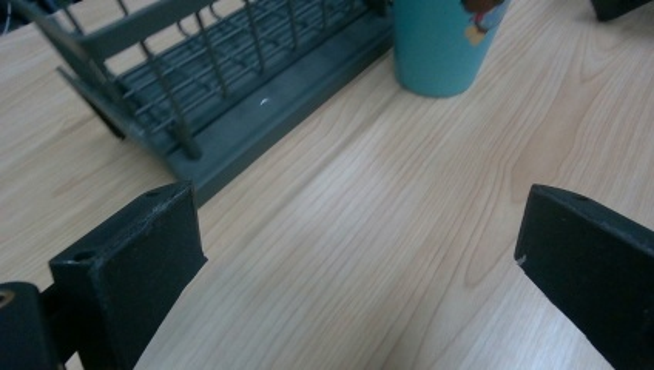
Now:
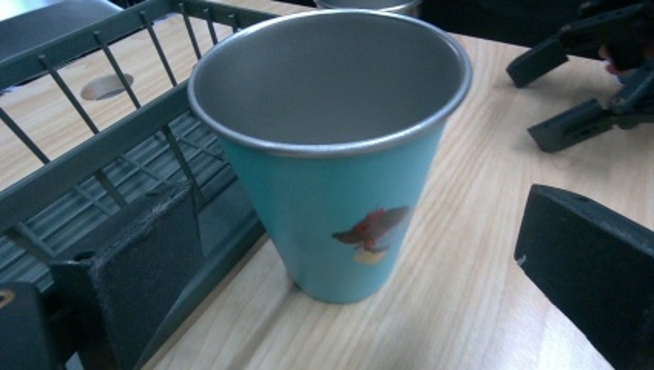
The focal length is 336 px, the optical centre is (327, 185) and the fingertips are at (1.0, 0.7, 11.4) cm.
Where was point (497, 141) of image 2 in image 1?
[562, 13]
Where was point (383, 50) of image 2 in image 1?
out of view
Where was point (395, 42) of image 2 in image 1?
out of view
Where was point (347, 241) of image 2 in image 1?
[467, 8]
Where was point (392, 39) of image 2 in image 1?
out of view
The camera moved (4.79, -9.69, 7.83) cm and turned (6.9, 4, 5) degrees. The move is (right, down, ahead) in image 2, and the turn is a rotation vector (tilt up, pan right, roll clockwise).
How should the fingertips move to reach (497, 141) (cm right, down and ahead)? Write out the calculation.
Same point in image 1: (562, 13)
Lens distortion: small
With the camera's turn undone = (562, 13) rotated by (-6.9, -4, -5) degrees = (505, 51)
Parallax in y = 51 - 141 = -90 px
Pixels from centre = 51 - 185 = -134 px
Depth = (focal length · move down - pixels from centre · move ahead) / parallax = (336 · (-9.69) - (-134) · 7.83) / (-90) = (-3255.84 - (-1049.22)) / (-90) = -2206.62 / (-90) = 24.5 cm
Right of the camera ≈ 12.5 cm
Down from the camera ≈ -3.3 cm
Offset = (right, down, depth) - fingertips = (12.5, -3.3, 24.5) - (1.0, 0.7, 11.4) = (11.5, -4.0, 13.1) cm
Between the fingers? no
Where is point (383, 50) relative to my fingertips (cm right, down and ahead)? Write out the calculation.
Same point in image 1: out of view, so can't triangulate
Depth ≈ 13.1 cm
Right of the camera = (x - centre x) · depth / focal length = (383 - 327) · 13.1 / 336 = 2.2 cm
Down from the camera = (y - centre y) · depth / focal length = (50 - 185) · 13.1 / 336 = -5.3 cm
Offset = (right, down, depth) - fingertips = (2.2, -5.3, 13.1) - (1.0, 0.7, 11.4) = (1.2, -6.0, 1.7) cm
Between the fingers? no
